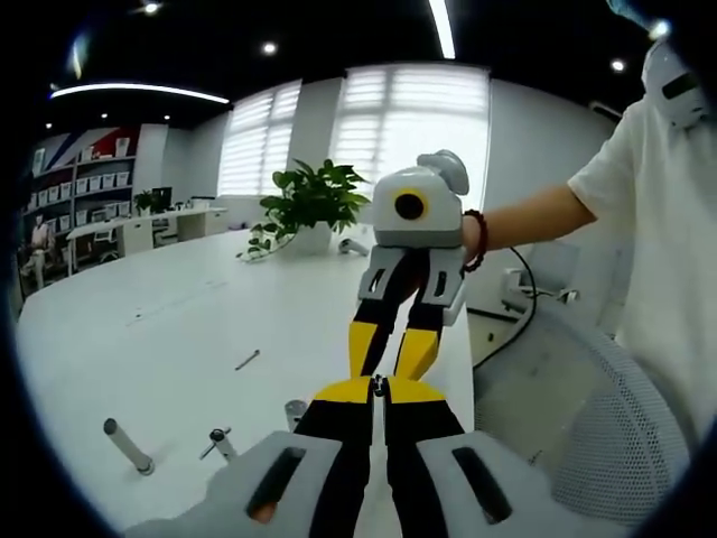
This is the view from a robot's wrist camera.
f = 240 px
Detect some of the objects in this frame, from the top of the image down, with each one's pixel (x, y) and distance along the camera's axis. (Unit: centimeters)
1. green potted plant: [312, 205], 77.6 cm
2. white desk: [195, 222], 254.4 cm
3. metal cylinder: [295, 409], 16.0 cm
4. metal cylinder: [219, 437], 11.1 cm

